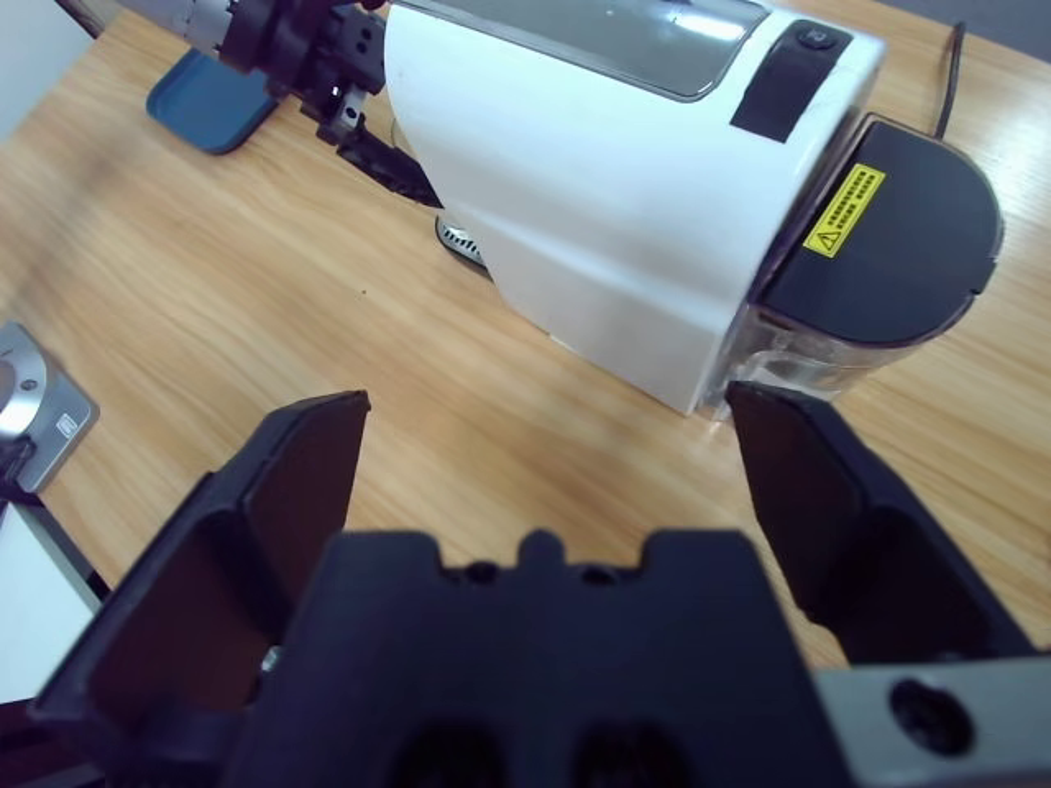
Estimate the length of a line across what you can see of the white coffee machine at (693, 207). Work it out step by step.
True size ≈ 26.0 cm
Edge pixels: (444, 207), (997, 207)
Size in pixels = 997 − 444 = 553 px
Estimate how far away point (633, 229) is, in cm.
20.1
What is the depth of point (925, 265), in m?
0.187
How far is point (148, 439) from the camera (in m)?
0.436
